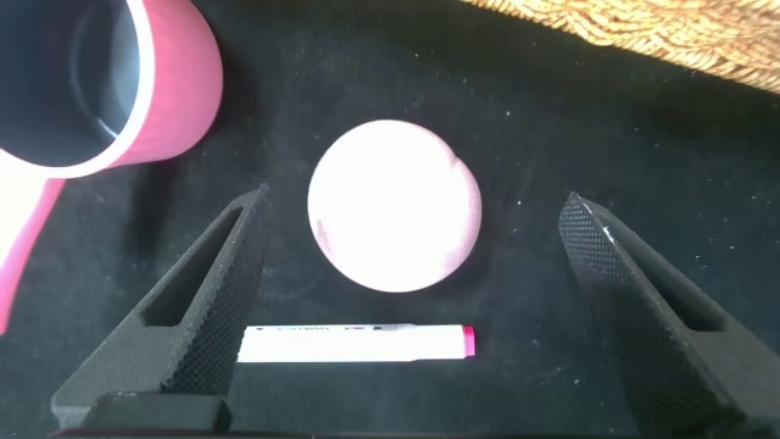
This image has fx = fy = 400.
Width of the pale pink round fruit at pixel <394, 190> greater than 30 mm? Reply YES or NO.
YES
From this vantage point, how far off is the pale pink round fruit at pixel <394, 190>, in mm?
about 141 mm
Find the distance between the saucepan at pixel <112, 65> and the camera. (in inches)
about 7 in
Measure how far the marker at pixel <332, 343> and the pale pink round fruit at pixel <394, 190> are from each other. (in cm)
about 9 cm
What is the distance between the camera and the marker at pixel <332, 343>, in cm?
about 19 cm
